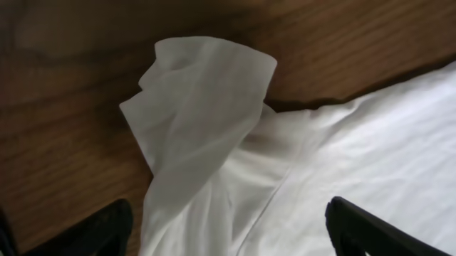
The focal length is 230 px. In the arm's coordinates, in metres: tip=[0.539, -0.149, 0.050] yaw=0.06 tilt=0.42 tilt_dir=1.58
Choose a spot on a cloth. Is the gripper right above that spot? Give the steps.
Cloth: at (252, 166)
Going straight down, the gripper lands at: (226, 177)
Gap right in the image ~ 0.017 m
Gap up in the image ~ 0.008 m
Image right, in the arm's axes = (cos(yaw), sin(yaw)) = (cos(0.06), sin(0.06)) = (0.998, 0.060)
Image up, in the arm's axes = (-sin(yaw), cos(yaw)) = (-0.060, 0.998)
Move = gap right * image right + gap up * image up = 0.017 * (0.998, 0.060) + 0.008 * (-0.060, 0.998) = (0.016, 0.009) m
Target = tip + move = (0.539, -0.149) + (0.016, 0.009) = (0.555, -0.140) m
Length of the move = sqrt(0.016**2 + 0.009**2) = 0.018 m
Lined up (within 0.02 m)? 0.018 < 0.02, so yes
